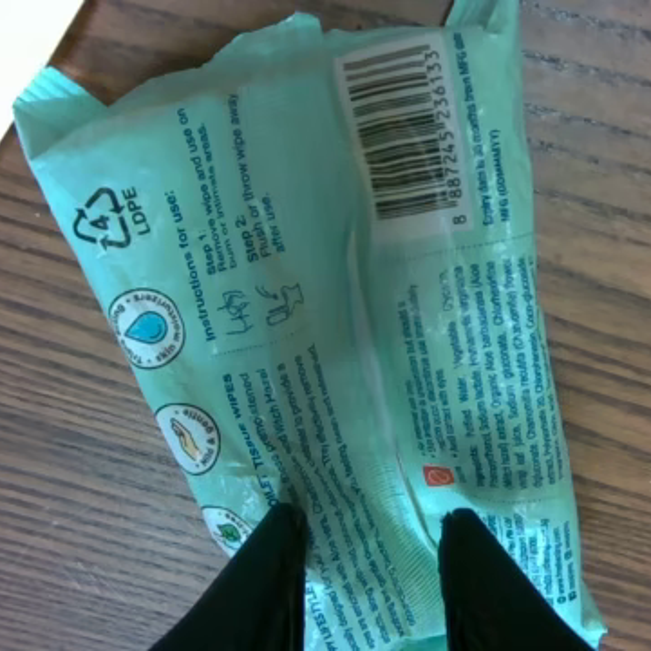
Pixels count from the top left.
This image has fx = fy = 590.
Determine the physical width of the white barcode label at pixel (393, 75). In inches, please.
0.6 inches.
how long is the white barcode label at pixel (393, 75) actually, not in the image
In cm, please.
2.8 centimetres.
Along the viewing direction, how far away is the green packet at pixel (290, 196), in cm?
8.4 centimetres.
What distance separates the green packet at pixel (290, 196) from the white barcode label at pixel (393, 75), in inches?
0.9 inches.
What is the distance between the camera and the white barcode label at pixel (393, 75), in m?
0.084 metres.
